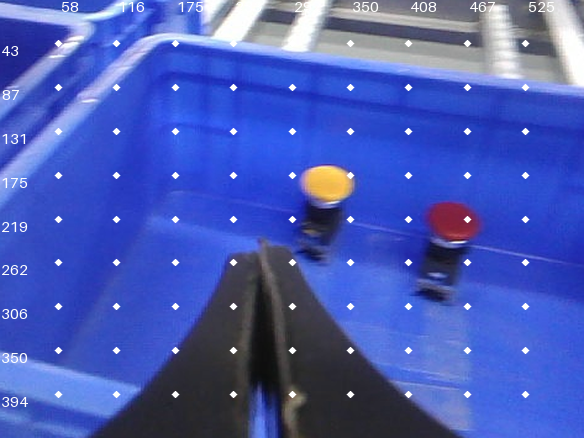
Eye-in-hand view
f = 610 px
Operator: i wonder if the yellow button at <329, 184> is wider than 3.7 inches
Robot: no
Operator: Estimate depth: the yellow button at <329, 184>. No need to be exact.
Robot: Looks like 19 inches.
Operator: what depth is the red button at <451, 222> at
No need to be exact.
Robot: I'd estimate 18 inches.
